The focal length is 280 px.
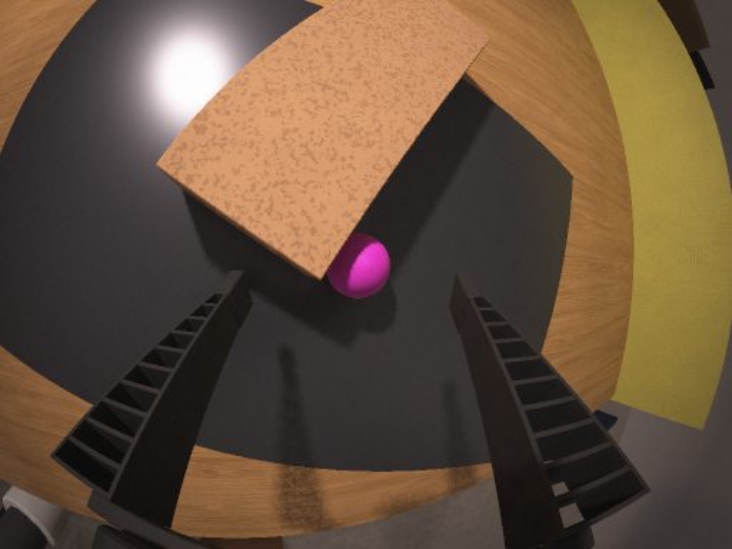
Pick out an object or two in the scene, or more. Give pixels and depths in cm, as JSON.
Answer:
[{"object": "ball", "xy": [359, 266], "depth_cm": 15.6}, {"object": "box", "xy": [322, 122], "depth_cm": 13.2}]

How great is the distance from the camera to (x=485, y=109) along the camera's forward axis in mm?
233

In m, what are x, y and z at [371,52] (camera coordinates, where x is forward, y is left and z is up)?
(0.139, -0.003, 0.137)

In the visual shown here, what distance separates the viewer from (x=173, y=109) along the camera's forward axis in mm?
144

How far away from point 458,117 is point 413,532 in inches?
77.62

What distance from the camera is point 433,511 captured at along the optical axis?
1.232 metres

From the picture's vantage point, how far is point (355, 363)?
0.200m

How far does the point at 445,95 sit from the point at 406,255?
119 mm

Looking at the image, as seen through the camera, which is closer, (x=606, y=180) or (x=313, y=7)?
(x=313, y=7)

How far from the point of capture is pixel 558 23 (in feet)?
1.018

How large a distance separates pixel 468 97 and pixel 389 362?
251mm

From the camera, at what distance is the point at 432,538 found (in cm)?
126.5

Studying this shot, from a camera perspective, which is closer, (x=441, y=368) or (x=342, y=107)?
(x=342, y=107)

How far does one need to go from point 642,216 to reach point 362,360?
0.606 m

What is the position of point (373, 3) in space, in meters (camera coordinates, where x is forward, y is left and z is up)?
(0.136, -0.006, 0.191)

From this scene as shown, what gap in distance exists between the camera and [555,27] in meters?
0.303

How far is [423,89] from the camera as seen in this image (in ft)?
0.498

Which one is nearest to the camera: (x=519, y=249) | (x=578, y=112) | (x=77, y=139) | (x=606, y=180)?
(x=77, y=139)
